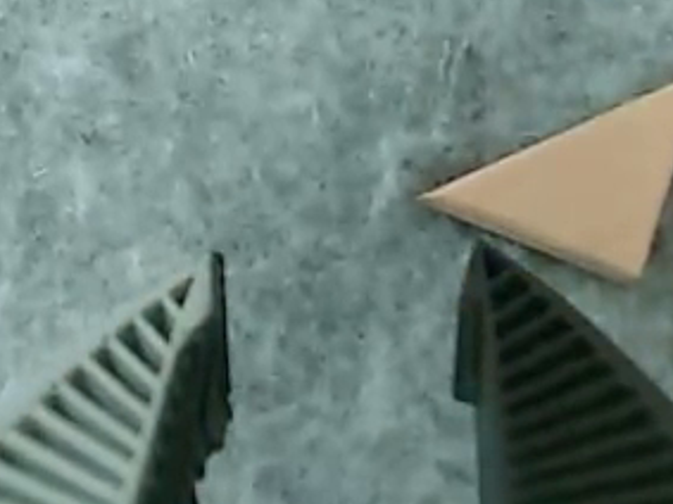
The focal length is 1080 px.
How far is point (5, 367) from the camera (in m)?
0.147
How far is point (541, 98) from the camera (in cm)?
16.2
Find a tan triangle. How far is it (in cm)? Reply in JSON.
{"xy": [586, 186], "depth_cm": 15.4}
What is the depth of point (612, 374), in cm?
10.4
